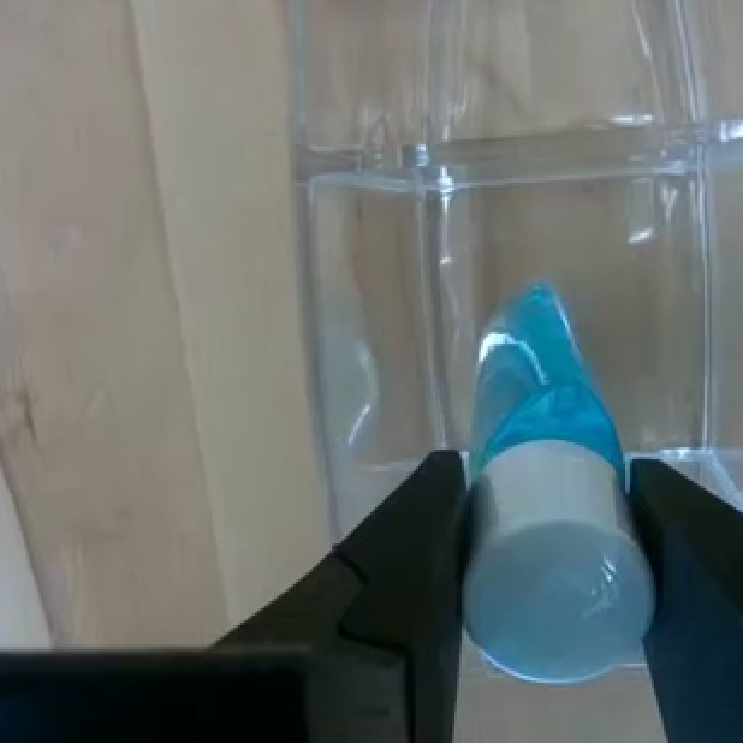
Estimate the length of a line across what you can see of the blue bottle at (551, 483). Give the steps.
Actual size ~ 1.9 cm
Opposite edges: (472, 483), (626, 483)
Apparent size = 626 - 472 = 154 px
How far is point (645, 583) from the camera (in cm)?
8.6
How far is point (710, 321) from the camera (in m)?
0.177
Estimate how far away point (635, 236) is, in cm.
17.4
